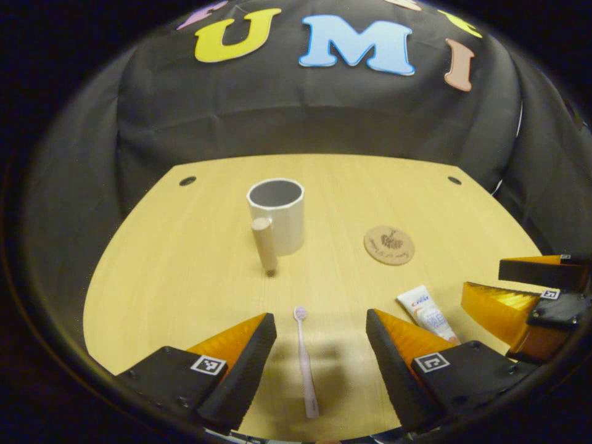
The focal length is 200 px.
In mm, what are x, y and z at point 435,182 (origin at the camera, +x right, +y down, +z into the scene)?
(453, -154, 520)

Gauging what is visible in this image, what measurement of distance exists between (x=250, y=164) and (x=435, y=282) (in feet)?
2.100

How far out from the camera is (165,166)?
2.364 ft

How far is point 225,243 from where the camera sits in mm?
384

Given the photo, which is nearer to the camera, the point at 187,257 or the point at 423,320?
the point at 423,320

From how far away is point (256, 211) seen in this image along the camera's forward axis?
0.887ft

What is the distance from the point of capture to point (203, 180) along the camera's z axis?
590 millimetres

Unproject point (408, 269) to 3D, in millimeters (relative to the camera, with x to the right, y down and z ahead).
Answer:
(202, 99, 306)

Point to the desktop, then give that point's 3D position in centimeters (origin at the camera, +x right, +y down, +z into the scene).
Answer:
[167,271], at (-26.4, 11.1, 32.7)

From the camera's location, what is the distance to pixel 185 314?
10.11 inches

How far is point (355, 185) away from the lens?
19.86 inches

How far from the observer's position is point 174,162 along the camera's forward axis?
704 mm

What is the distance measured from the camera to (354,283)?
0.976 feet

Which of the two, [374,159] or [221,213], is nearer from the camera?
[221,213]

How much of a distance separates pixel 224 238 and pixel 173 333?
24.0cm

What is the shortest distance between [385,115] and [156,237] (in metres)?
0.768

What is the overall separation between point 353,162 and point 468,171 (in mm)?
546
